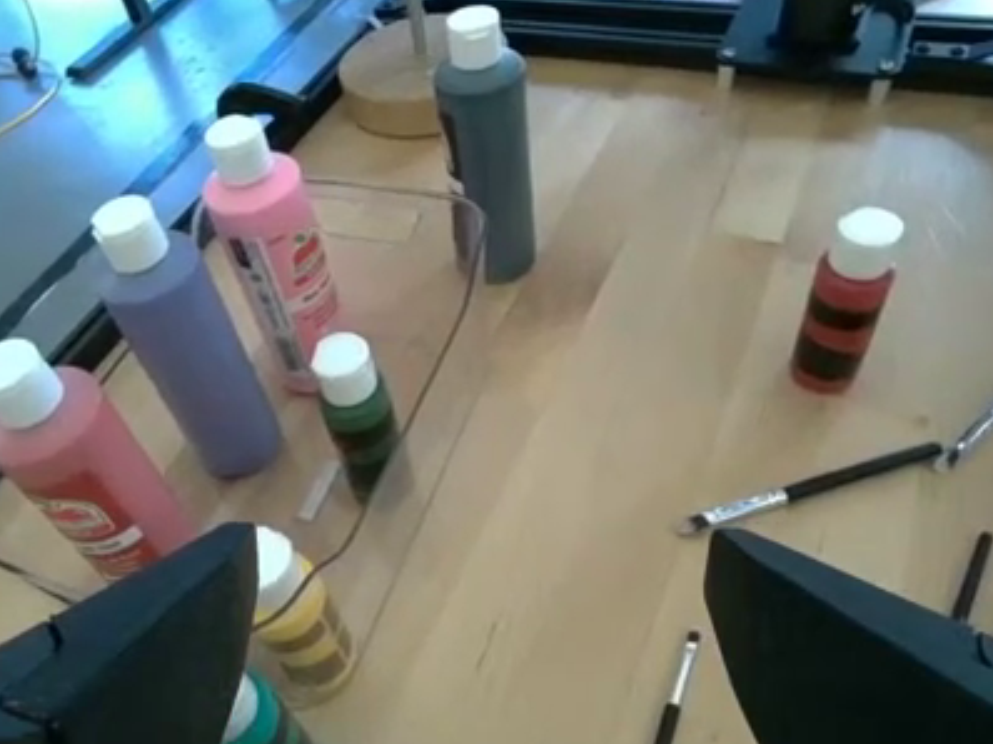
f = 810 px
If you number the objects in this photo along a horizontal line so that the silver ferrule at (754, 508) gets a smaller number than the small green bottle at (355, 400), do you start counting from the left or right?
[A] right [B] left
A
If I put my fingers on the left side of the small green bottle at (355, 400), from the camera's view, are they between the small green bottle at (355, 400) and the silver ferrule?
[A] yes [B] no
B
